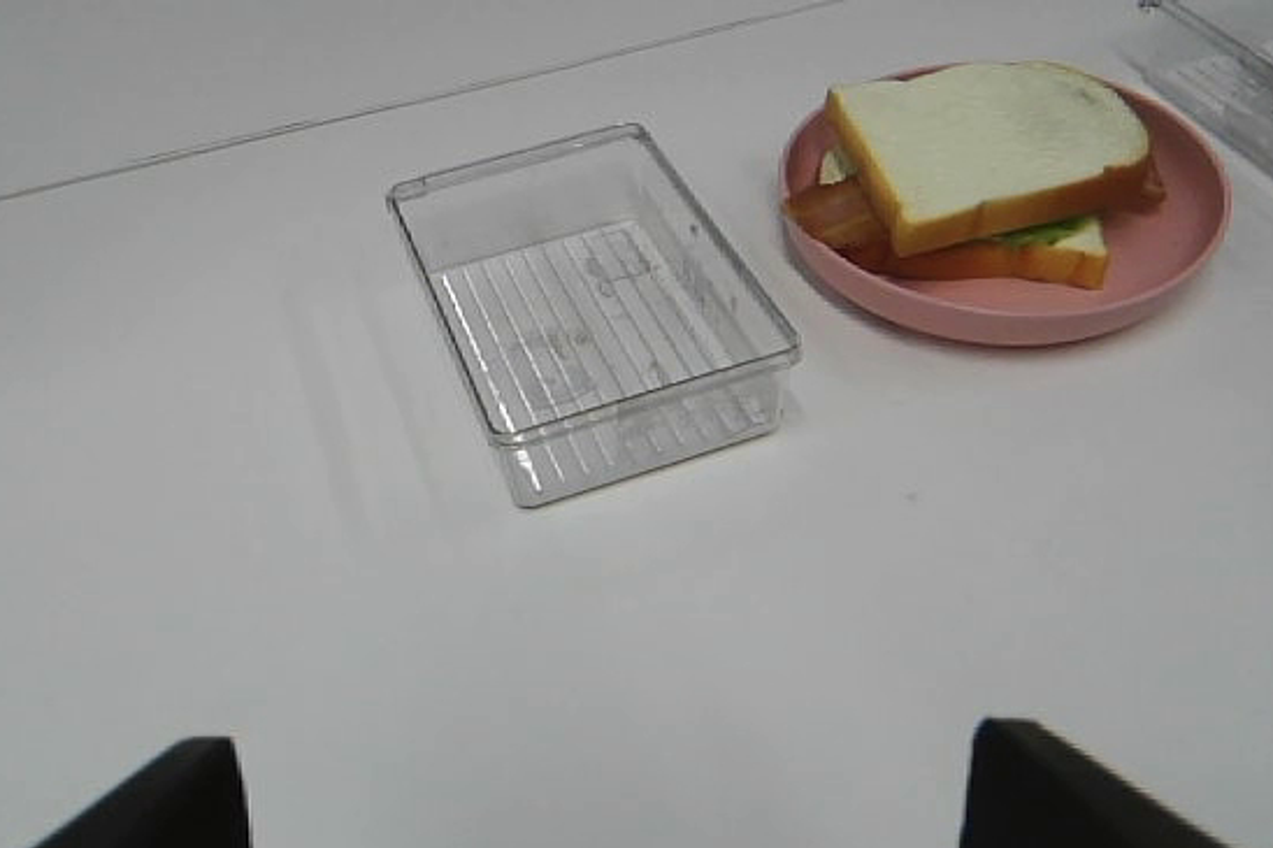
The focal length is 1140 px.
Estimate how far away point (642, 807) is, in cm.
38.3
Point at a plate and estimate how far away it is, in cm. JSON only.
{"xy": [1162, 245], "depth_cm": 54.8}
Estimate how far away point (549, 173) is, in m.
0.574
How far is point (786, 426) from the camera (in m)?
0.499
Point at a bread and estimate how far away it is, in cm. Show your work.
Pixel: (981, 149)
Edge pixels: (861, 174), (1133, 114)
Apparent size = √((1133 - 861)² + (174 - 114)²) = 279 px
Physical size ≈ 13.1 cm
Distance from the camera = focal length × physical size / apparent size = 1140 × 13.1 / 279 = 53.5 cm
